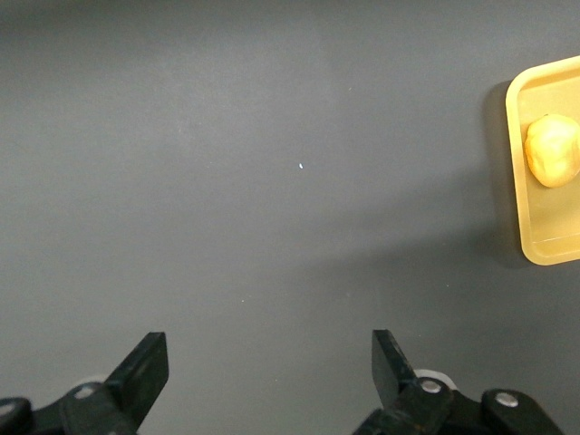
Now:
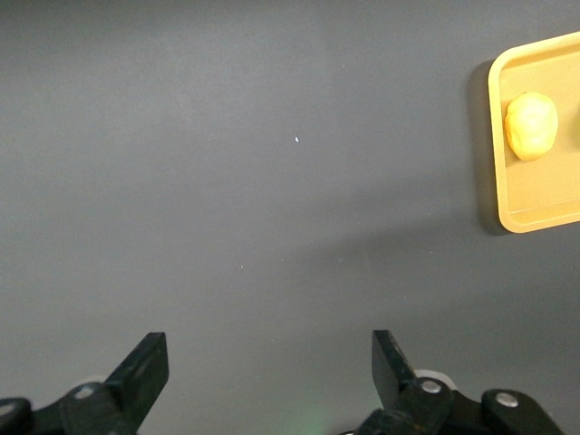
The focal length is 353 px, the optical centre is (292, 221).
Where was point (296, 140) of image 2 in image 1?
[300, 166]
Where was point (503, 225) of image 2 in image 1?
[525, 255]
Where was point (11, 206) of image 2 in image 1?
[2, 236]
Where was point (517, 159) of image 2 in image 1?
[540, 186]
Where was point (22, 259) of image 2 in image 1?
[12, 292]
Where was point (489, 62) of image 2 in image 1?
[507, 82]
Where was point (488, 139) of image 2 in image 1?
[507, 163]
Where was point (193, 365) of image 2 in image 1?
[191, 406]
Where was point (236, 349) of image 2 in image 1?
[236, 389]
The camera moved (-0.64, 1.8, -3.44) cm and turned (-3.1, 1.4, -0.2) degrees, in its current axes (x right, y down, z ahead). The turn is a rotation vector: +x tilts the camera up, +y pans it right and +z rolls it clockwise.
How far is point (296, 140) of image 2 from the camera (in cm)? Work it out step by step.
Match in image 1: (300, 166)
Lens distortion: small
With the camera's turn undone = (300, 166) rotated by (3.1, -1.4, 0.2) degrees = (292, 146)
Shift in y = 146 - 140 = 6 px, too small to triangulate
Depth ~ 52.1 cm
